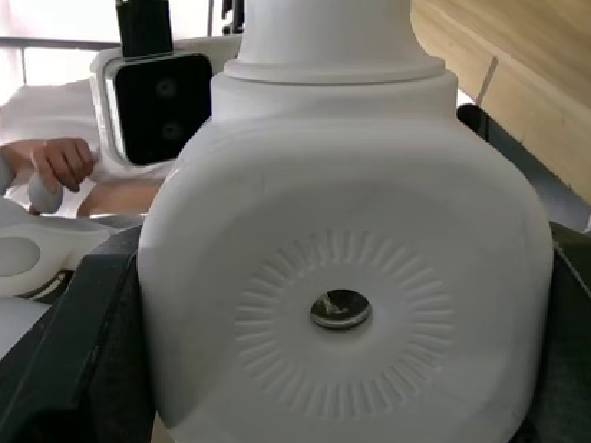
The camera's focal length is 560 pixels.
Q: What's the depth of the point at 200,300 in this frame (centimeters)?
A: 7.7
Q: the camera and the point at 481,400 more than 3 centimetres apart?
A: Yes
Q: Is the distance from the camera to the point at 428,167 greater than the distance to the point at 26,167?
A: No
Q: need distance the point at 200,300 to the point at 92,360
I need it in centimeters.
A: 1.8
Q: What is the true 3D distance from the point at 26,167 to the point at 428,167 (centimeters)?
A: 95.4
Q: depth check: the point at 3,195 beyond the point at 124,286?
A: Yes
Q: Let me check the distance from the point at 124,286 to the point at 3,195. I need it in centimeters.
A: 95.1
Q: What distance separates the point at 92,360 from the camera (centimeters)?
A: 6.2
